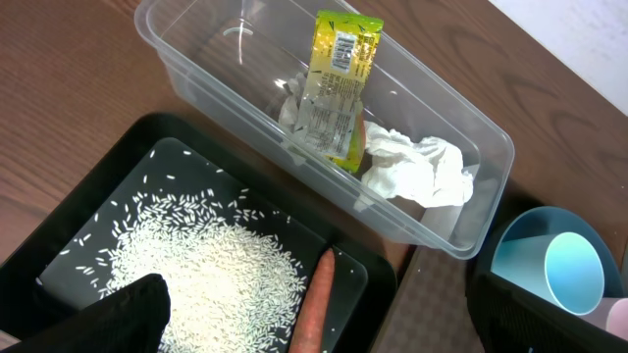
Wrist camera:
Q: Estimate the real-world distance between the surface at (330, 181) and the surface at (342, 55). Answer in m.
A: 0.109
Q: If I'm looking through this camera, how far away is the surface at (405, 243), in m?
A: 0.347
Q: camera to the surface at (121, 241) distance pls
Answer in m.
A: 0.267
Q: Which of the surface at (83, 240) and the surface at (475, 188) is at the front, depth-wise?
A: surface at (83, 240)
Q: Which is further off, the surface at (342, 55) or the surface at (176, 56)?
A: surface at (342, 55)
